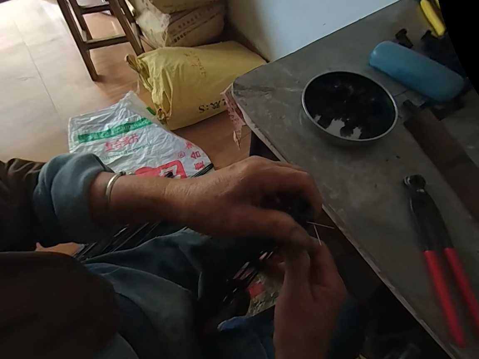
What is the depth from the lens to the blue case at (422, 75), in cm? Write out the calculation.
Edge pixels: (373, 48), (459, 93)
Real span across the line of sight ~ 16.3 cm
Span in pixels = sqrt((459 - 373)**2 + (93 - 48)**2) = 97 px
Focal length ~ 260 px
Depth = focal length * real span / span in pixels = 260 * 16.3 / 97 = 43.7 cm
